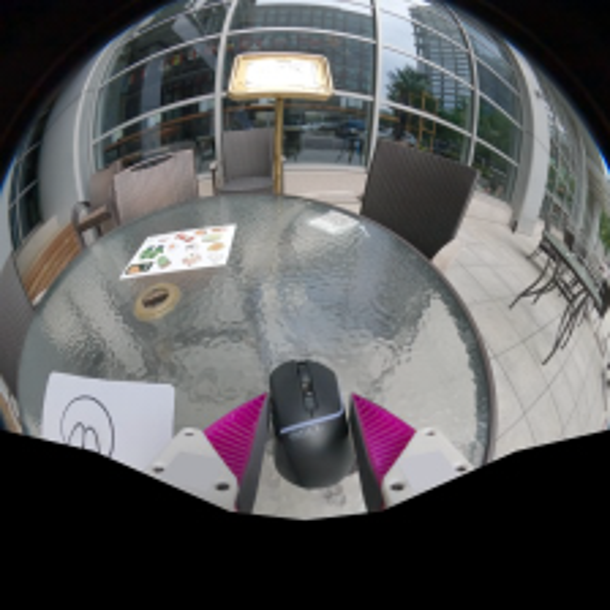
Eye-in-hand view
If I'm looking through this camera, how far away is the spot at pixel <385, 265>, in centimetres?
37.7 centimetres, roughly.
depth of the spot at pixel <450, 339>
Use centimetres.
Around 26.6 centimetres.
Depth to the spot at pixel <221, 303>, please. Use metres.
Roughly 0.295 metres from the viewpoint.
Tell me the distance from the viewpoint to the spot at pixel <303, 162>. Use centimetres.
Roughly 264.9 centimetres.
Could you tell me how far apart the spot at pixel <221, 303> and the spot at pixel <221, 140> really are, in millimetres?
Roughly 2382 millimetres in a straight line.
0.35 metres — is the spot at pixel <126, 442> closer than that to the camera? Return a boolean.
true
